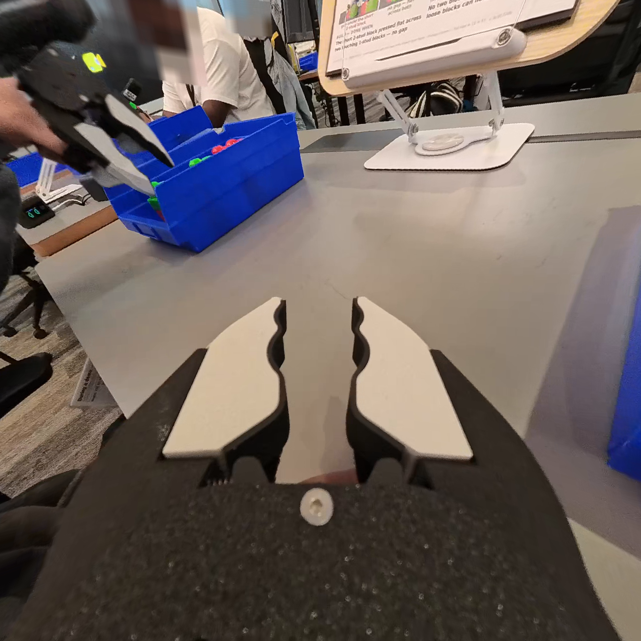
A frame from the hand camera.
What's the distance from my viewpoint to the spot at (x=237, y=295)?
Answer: Roughly 31.0 centimetres
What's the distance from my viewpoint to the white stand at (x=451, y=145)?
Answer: Roughly 42.2 centimetres
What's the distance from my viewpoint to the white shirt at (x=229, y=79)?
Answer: Roughly 110.9 centimetres
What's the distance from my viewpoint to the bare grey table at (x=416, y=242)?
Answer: Roughly 29.3 centimetres
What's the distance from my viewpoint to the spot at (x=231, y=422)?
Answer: Roughly 6.8 centimetres
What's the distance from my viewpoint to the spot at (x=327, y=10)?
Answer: Roughly 38.1 centimetres
